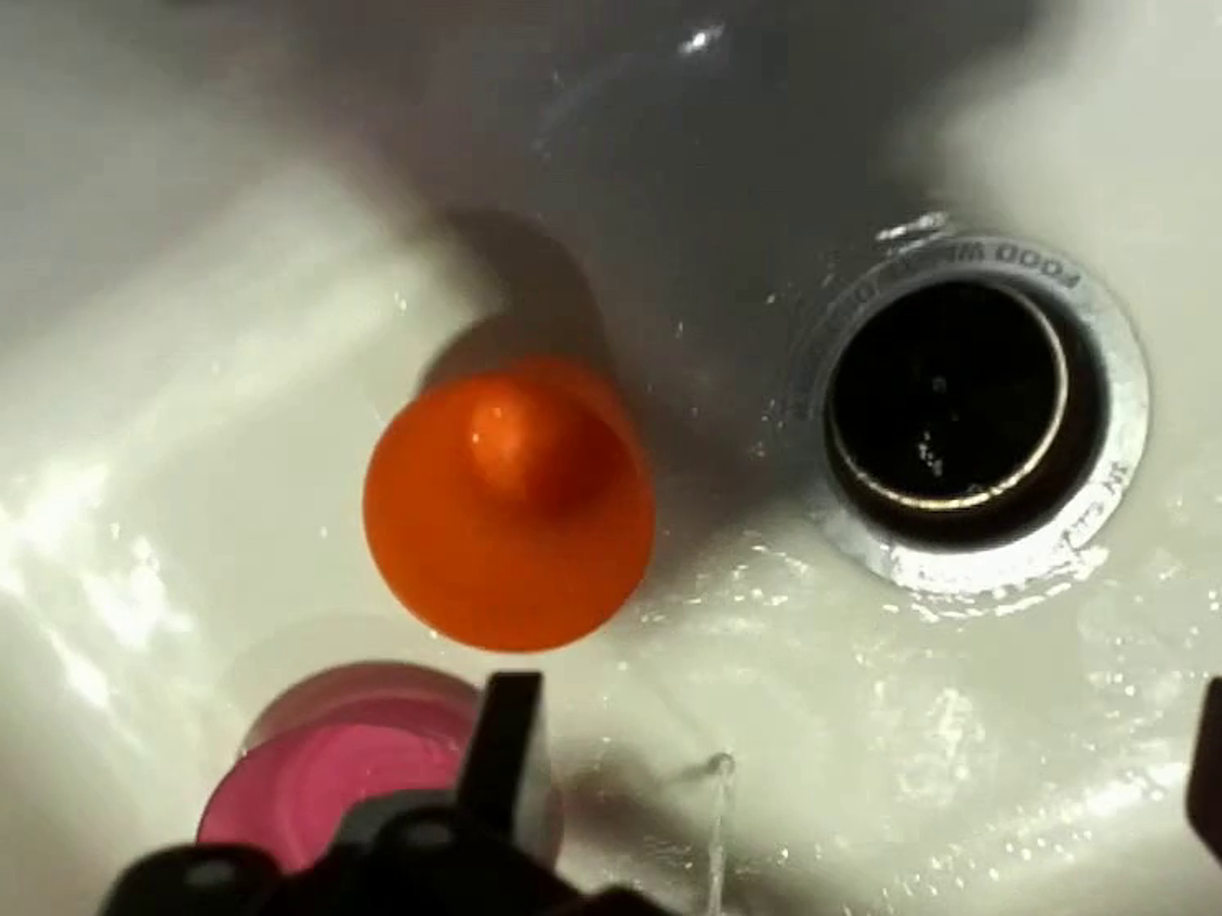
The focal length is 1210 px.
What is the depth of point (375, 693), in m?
0.421
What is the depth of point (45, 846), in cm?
41.9
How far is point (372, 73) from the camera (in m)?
0.356
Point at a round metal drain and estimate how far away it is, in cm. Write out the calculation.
Pixel: (969, 380)
Edges: (859, 561), (1075, 267)
Apparent size = √((1075 - 859)² + (561 - 267)²) = 365 px
Physical size ≈ 11.2 cm
Depth = focal length × physical size / apparent size = 1210 × 11.2 / 365 = 37.1 cm
